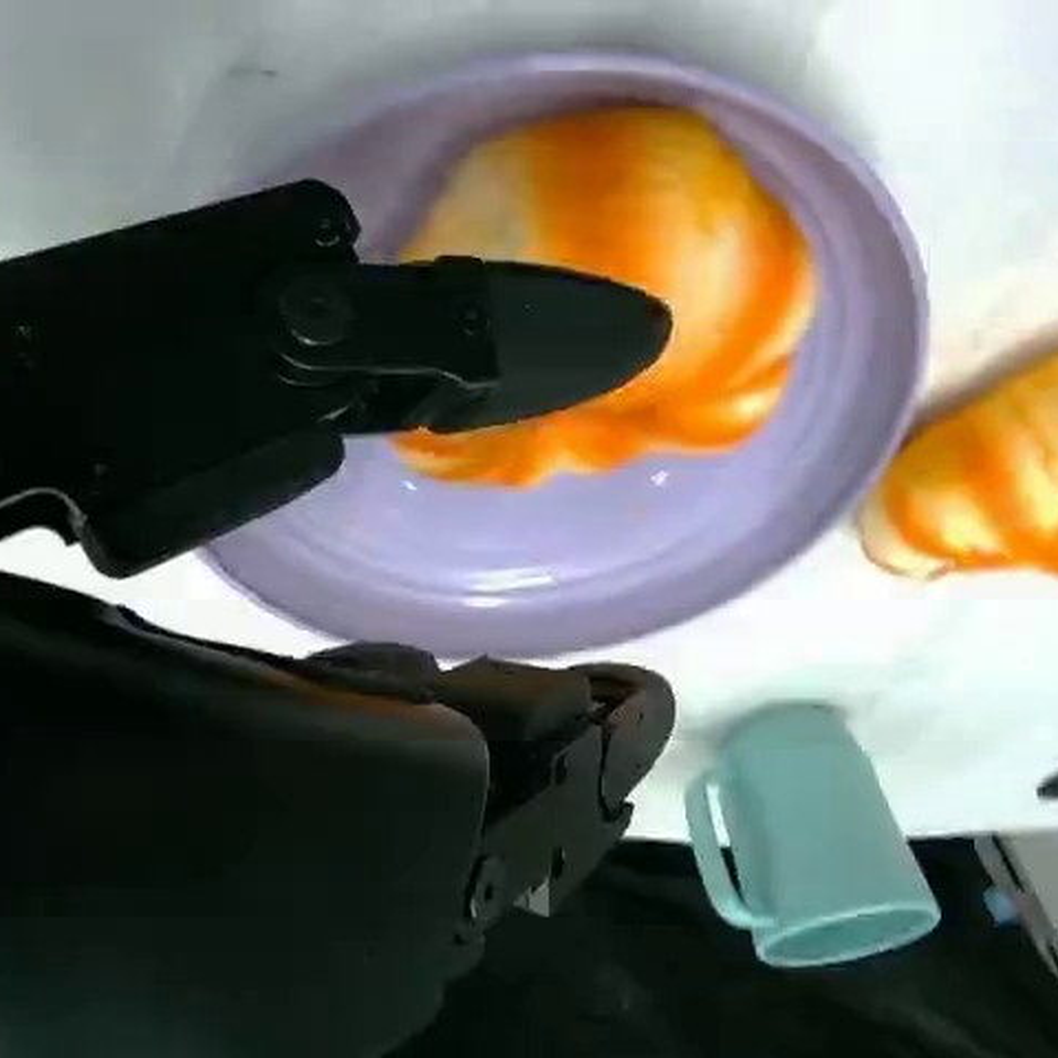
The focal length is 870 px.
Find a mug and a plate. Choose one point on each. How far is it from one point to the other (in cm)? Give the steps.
Mug: at (803, 847), depth ~ 35.9 cm
Plate: at (814, 472), depth ~ 25.5 cm
Difference across the image ~ 15.3 cm
Depth difference = 35.9 - 25.5 = 10.4 cm
Straight-line distance = sqrt(difference across the image**2 + depth difference**2) = sqrt(15.3**2 + 10.4**2) = 18.5 cm
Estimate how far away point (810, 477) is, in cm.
25.7
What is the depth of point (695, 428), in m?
0.207
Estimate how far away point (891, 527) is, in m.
0.272
